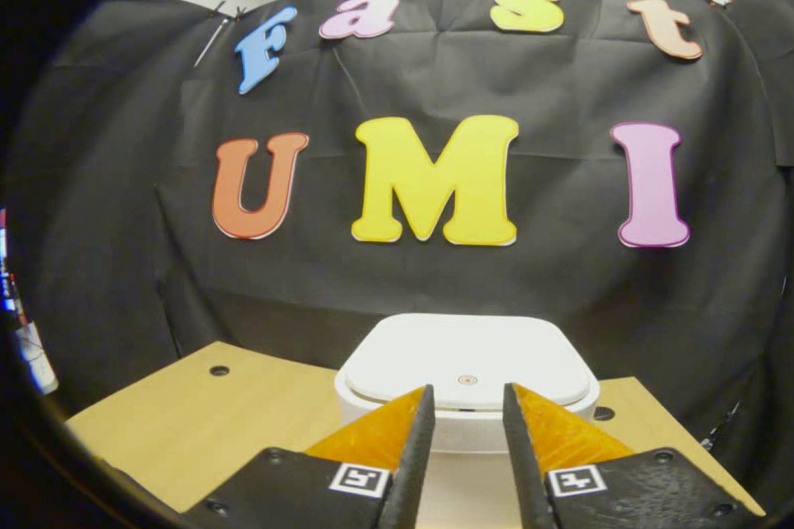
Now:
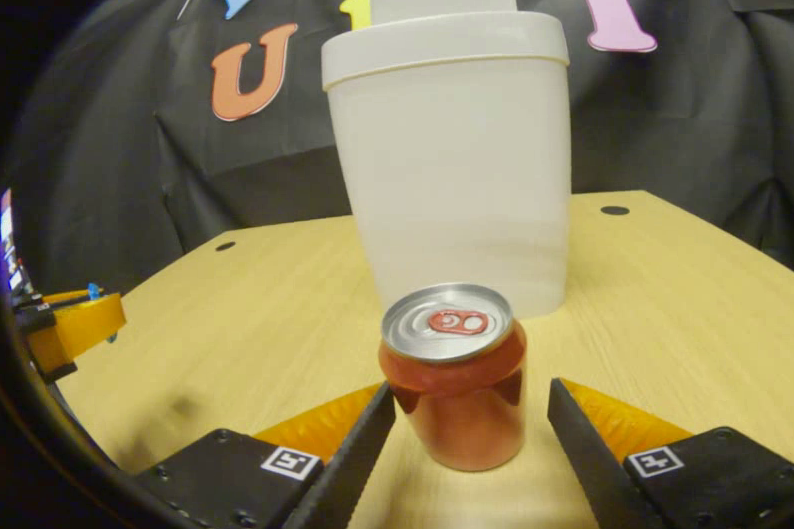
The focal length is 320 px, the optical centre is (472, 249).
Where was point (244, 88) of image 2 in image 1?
[246, 202]
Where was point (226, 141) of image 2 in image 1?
[224, 258]
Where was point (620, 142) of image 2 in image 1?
[623, 336]
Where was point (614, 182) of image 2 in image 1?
[609, 371]
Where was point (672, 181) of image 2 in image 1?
[664, 368]
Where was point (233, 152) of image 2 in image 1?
[230, 274]
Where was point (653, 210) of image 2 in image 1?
[634, 404]
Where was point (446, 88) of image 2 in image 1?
[471, 469]
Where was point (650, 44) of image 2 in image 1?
[682, 236]
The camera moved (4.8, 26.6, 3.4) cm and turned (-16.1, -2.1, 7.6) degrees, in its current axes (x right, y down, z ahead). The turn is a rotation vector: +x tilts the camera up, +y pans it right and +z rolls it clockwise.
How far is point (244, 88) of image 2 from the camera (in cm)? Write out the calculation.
Same point in image 1: (246, 202)
Lens distortion: too large to triangulate
Depth ≈ 58.8 cm
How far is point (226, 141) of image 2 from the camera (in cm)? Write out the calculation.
Same point in image 1: (224, 258)
Lens distortion: too large to triangulate
Depth ≈ 63.5 cm
